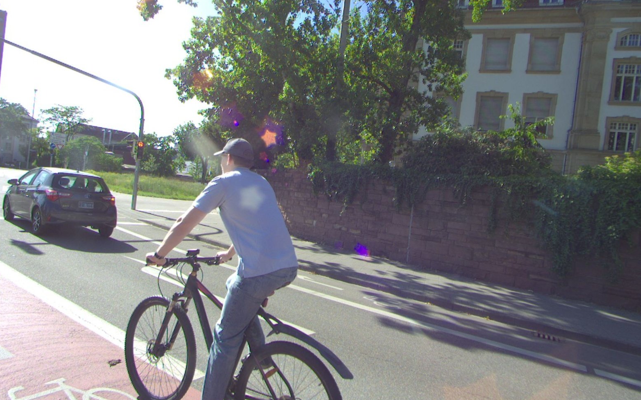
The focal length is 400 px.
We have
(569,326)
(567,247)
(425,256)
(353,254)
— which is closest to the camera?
(569,326)

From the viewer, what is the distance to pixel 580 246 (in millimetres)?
9006

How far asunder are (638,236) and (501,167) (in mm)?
3056

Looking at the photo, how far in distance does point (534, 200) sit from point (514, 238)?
962mm

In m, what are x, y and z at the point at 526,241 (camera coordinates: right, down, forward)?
(4.76, 0.94, 9.63)

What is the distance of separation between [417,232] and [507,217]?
90.2 inches

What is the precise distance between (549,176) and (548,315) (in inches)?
141

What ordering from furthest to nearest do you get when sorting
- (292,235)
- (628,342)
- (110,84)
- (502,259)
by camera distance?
(110,84), (502,259), (628,342), (292,235)

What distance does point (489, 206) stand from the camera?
33.2 feet

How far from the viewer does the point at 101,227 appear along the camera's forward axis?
9306 mm

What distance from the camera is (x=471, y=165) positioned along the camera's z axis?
10.7 m

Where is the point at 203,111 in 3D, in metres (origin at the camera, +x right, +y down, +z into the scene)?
(-5.34, -3.90, 18.18)

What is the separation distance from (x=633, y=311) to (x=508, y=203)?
3.10 meters

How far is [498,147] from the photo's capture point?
35.3 feet

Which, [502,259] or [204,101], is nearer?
[502,259]

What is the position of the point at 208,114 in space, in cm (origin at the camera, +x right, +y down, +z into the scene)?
(-511, -375, 1819)

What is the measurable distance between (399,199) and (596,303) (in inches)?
195

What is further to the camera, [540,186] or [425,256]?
[425,256]

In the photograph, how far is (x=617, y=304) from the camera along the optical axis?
8.71 m

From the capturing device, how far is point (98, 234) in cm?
1018

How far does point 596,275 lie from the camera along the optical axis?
8.91 meters

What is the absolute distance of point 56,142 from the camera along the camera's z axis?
158 ft
